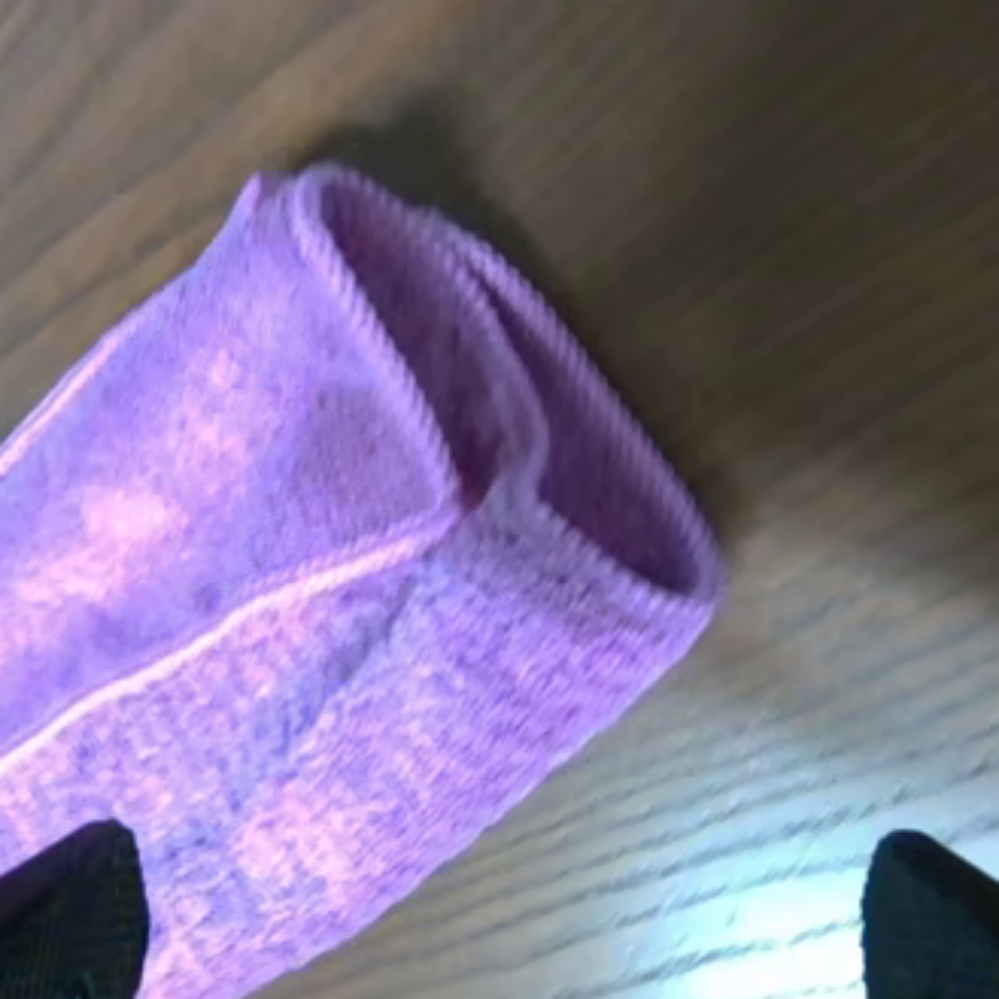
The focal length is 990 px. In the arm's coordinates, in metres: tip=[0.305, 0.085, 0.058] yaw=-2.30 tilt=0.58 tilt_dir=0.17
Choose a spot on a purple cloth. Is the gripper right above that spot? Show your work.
Purple cloth: at (311, 575)
Spot straight below the gripper: (696, 729)
Error right in the image ≈ -0.057 m
Error up in the image ≈ 0.023 m
Image right, in the arm's axes = (cos(yaw), sin(yaw)) = (cos(-2.30), sin(-2.30)) = (-0.666, -0.746)
Image up, in the arm's axes = (-sin(yaw), cos(yaw)) = (0.746, -0.666)
Move = error right × image right + error up × image up = -0.057 × (-0.666, -0.746) + 0.023 × (0.746, -0.666) = (0.055, 0.027) m
Goal = tip + move = (0.305, 0.085) + (0.055, 0.027) = (0.360, 0.112) m
Length of the move = √(0.055² + 0.027²) = 0.061 m
Lined up (within 0.02 m)? 0.061 ≥ 0.02, so no
